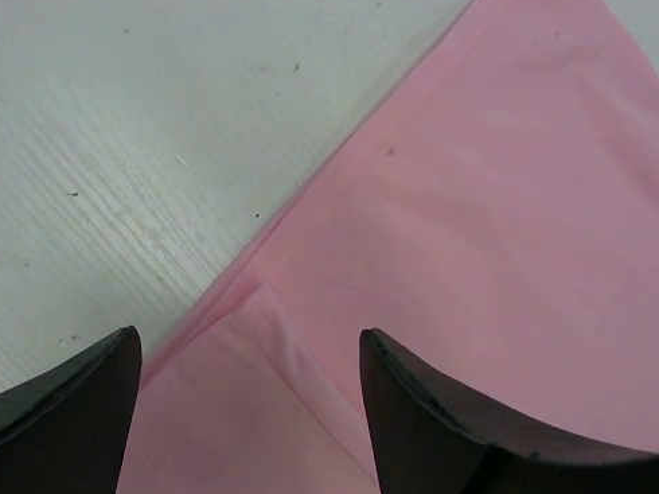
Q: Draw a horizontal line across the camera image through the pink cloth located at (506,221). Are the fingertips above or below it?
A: Below.
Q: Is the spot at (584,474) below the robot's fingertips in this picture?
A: Yes.
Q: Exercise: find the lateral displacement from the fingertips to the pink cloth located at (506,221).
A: 12.3 centimeters right.
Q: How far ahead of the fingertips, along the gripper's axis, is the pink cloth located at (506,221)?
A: ~11.1 centimeters.
